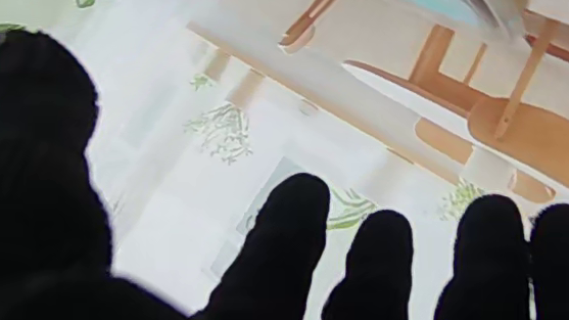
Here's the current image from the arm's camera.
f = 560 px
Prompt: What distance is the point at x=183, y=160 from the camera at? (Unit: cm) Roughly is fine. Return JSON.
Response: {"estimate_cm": 70}

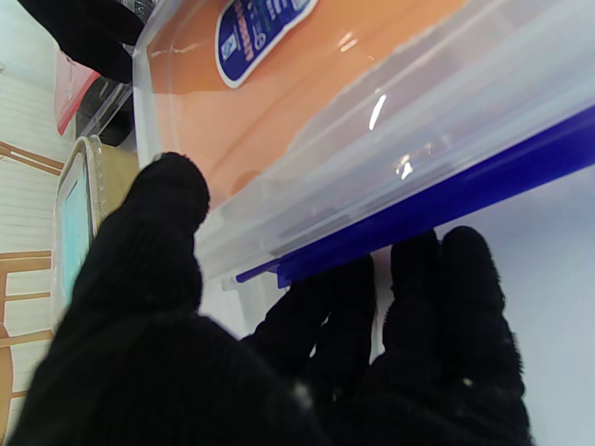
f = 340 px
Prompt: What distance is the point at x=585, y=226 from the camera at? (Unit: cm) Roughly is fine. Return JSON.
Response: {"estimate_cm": 11}

